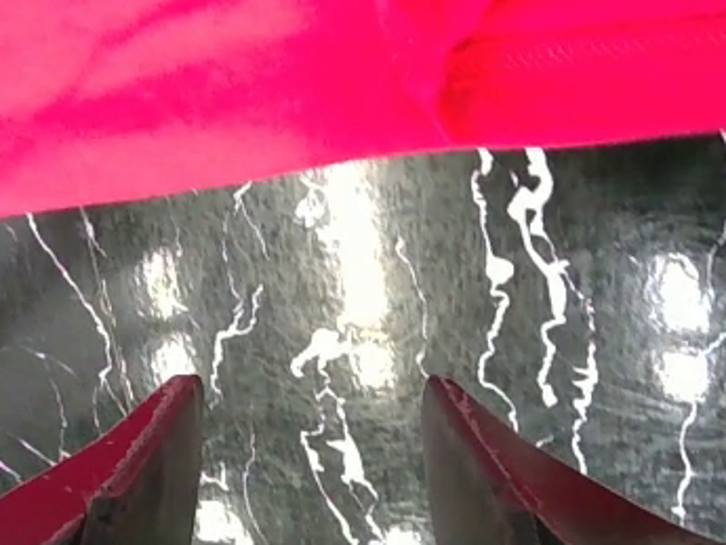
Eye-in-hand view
What is the depth value of point <657, 501>, in centimeters? No need to be exact. 23cm, roughly.
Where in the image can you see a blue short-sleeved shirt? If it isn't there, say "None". None
Report the point-to-point distance between point <567, 129> and point <421, 356>. (in centimeters) No need to be exact. I get 8cm.
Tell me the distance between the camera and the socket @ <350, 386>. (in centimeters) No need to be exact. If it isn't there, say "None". None
